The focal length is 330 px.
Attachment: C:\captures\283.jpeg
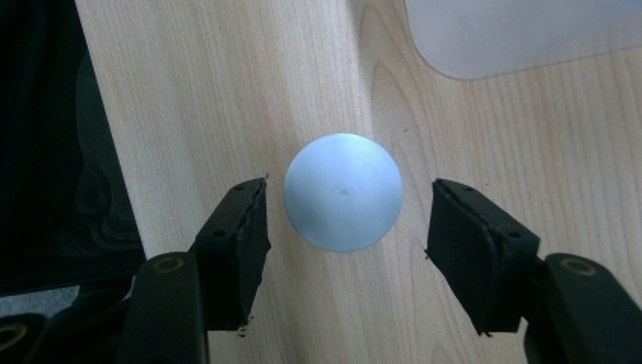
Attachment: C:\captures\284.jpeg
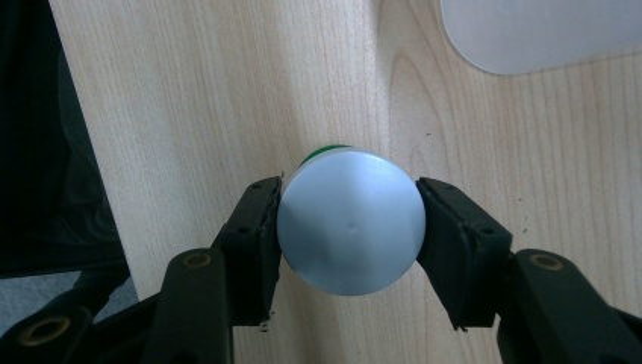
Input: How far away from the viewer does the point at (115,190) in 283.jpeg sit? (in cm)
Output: 24.5
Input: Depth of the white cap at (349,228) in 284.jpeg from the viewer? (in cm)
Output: 8.4
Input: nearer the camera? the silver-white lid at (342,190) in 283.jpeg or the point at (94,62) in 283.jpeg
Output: silver-white lid at (342,190) in 283.jpeg
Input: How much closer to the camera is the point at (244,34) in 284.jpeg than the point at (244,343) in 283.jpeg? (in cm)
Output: 3.4
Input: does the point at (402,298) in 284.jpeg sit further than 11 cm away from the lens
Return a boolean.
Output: True
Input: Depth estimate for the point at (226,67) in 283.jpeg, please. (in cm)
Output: 15.6
